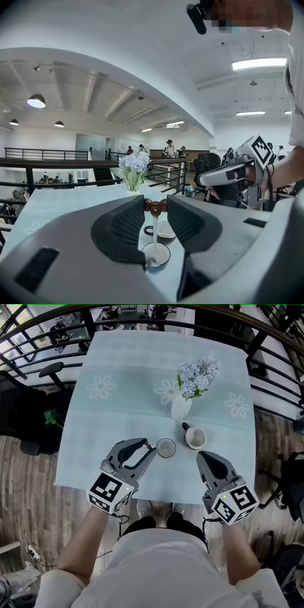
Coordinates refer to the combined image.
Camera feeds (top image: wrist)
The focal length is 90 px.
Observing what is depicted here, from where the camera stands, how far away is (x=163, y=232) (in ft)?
0.901

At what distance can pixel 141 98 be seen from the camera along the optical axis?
8.773 ft

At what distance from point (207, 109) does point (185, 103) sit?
241.7 cm

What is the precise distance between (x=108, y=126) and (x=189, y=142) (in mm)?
5603

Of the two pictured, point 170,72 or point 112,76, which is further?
point 170,72

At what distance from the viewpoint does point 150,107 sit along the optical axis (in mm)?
4395

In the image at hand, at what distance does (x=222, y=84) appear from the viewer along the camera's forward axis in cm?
207.2

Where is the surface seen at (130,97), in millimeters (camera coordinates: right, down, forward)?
(-954, -2448, 3591)

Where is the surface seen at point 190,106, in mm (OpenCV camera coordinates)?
(1038, -1247, 2173)

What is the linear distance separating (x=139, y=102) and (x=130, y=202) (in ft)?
15.376

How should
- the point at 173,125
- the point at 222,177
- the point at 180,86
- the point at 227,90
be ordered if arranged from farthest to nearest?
1. the point at 173,125
2. the point at 227,90
3. the point at 180,86
4. the point at 222,177

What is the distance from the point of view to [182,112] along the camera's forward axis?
204.1cm

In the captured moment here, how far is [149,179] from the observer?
11.744 feet

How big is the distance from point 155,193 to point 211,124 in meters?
4.588

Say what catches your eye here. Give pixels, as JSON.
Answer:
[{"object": "brown-knobbed white spoon", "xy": [156, 230]}, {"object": "blue ceramic cup", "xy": [156, 256]}]

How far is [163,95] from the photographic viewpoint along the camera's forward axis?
1.462m

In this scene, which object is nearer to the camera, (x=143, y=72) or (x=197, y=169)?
(x=143, y=72)

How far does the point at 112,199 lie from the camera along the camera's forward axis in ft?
1.947
